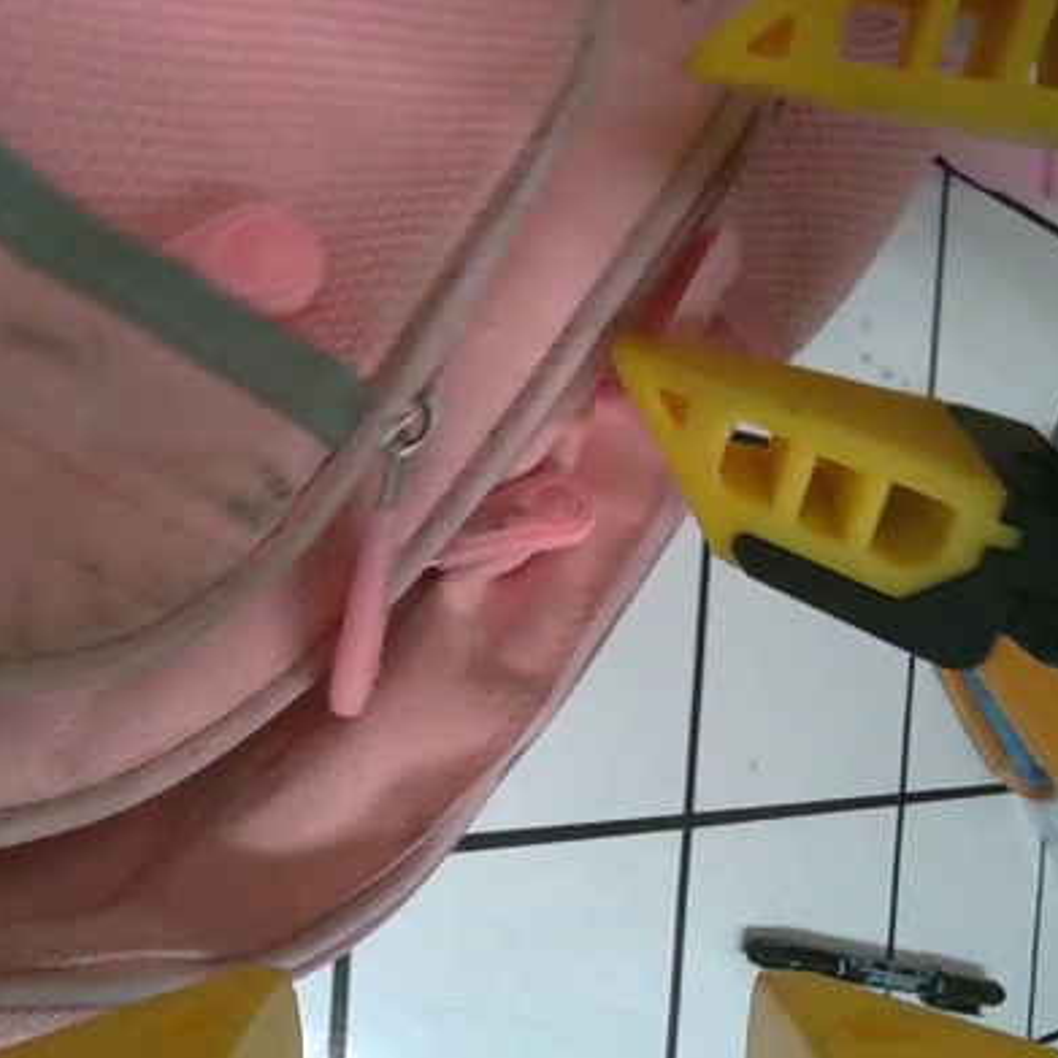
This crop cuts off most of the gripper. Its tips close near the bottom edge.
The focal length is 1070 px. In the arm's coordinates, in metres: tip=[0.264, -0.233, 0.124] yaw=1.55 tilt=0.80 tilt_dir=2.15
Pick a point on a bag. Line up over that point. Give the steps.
Bag: pixel (158, 491)
Going straight down, the gripper lands at: (216, 874)
Error right in the image ~ -0.012 m
Error up in the image ~ 0.049 m
Image right, in the arm's axes = (cos(yaw), sin(yaw)) = (cos(1.55), sin(1.55)) = (0.021, 1.000)
Image up, in the arm's axes = (-sin(yaw), cos(yaw)) = (-1.000, 0.021)
Move = error right * image right + error up * image up = -0.012 * (0.021, 1.000) + 0.049 * (-1.000, 0.021) = (-0.049, -0.011) m
Goal = tip + move = (0.264, -0.233) + (-0.049, -0.011) = (0.215, -0.244) m
Length of the move = sqrt((-0.049)**2 + (-0.011)**2) = 0.050 m
Lined up to begin with (within 0.02 m)? 0.050 >= 0.02, so no
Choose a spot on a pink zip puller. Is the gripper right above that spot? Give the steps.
Pink zip puller: pixel (355, 672)
Going straight down, the gripper lands at: (216, 874)
Error right in the image ~ 0.019 m
Error up in the image ~ 0.026 m
Image right, in the arm's axes = (cos(yaw), sin(yaw)) = (cos(1.55), sin(1.55)) = (0.021, 1.000)
Image up, in the arm's axes = (-sin(yaw), cos(yaw)) = (-1.000, 0.021)
Move = error right * image right + error up * image up = 0.019 * (0.021, 1.000) + 0.026 * (-1.000, 0.021) = (-0.026, 0.020) m
Goal = tip + move = (0.264, -0.233) + (-0.026, 0.020) = (0.238, -0.213) m
Length of the move = sqrt((-0.026)**2 + 0.020**2) = 0.033 m
Lined up (within 0.02 m)? 0.033 >= 0.02, so no
